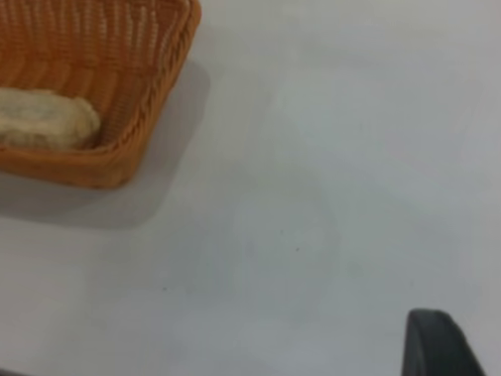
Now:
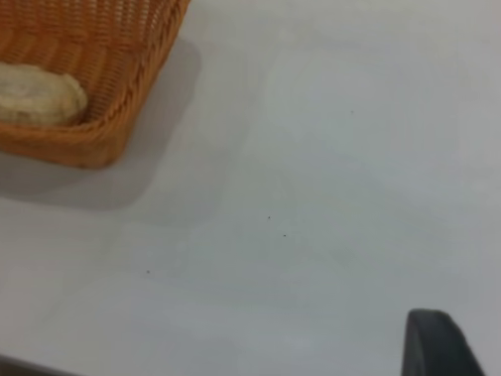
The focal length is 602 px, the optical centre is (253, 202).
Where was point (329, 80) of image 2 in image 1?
[336, 97]
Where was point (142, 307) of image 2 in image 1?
[158, 324]
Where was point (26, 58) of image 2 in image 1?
[39, 83]
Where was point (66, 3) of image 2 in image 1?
[78, 29]
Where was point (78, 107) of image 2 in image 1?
[92, 128]
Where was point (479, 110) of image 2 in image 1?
[484, 122]
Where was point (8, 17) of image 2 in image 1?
[21, 44]
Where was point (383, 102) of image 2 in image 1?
[389, 117]
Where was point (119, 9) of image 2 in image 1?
[129, 34]
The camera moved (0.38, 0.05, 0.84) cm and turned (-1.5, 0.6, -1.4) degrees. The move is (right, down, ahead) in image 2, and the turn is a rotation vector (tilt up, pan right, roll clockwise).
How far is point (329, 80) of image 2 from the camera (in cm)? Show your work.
Match in image 1: (336, 97)
Lens distortion: small
Without the rotation = (336, 97) rotated by (1.5, -0.6, 1.4) degrees = (333, 83)
Disparity in x = 333 − 329 = 4 px, too small to triangulate
Estimated depth ≈ 56.7 cm
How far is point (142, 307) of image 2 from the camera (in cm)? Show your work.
Match in image 1: (158, 324)
Lens distortion: small
Without the rotation = (158, 324) rotated by (1.5, -0.6, 1.4) degrees = (149, 305)
Disparity in x = 149 − 142 = 7 px, too small to triangulate
Estimated depth ≈ 44.5 cm
